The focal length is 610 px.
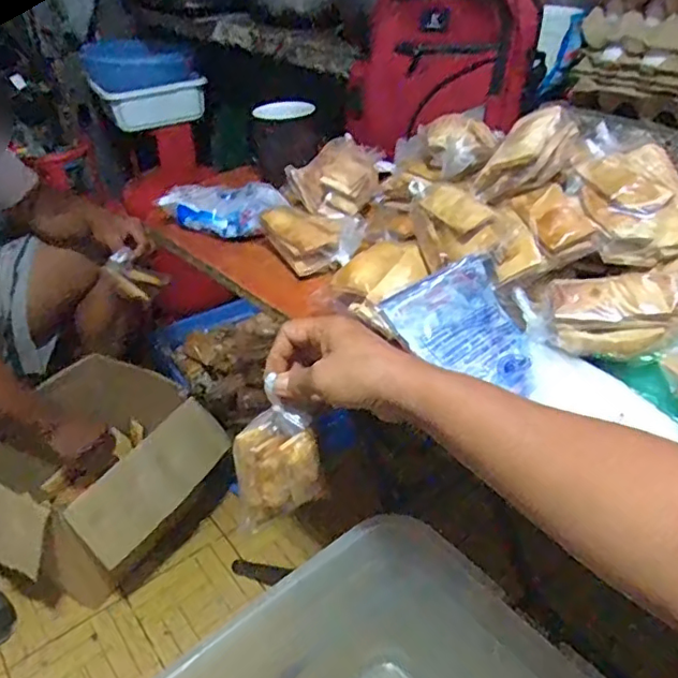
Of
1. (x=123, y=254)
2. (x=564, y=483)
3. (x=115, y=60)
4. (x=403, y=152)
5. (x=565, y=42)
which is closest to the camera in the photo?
(x=564, y=483)

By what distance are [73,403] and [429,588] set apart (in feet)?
2.722

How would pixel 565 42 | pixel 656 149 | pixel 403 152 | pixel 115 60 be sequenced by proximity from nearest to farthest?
1. pixel 656 149
2. pixel 403 152
3. pixel 565 42
4. pixel 115 60

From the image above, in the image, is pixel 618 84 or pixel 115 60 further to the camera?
pixel 115 60

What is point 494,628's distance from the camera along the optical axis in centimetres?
54.2

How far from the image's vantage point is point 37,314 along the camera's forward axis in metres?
1.271

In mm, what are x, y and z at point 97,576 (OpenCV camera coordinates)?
(-430, 422, 1084)

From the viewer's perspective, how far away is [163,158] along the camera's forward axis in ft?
4.895

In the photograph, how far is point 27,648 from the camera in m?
1.040

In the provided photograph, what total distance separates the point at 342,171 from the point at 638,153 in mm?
301

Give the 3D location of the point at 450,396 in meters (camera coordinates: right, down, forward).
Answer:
(0.070, 0.036, 0.386)

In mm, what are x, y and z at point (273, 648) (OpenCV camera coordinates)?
(-64, 298, 588)

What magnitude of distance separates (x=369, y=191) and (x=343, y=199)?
80 millimetres

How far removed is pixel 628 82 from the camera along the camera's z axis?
0.676 meters

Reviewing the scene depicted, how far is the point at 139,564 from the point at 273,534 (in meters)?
0.254

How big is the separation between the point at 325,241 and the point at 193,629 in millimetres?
798

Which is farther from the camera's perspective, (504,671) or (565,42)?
(565,42)

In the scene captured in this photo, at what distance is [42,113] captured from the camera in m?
1.481

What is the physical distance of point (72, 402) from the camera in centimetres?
115.8

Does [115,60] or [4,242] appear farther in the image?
[115,60]

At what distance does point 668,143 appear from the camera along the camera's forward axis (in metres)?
0.661

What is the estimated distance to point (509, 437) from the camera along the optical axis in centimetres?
36.3

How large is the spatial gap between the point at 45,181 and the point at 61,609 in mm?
816
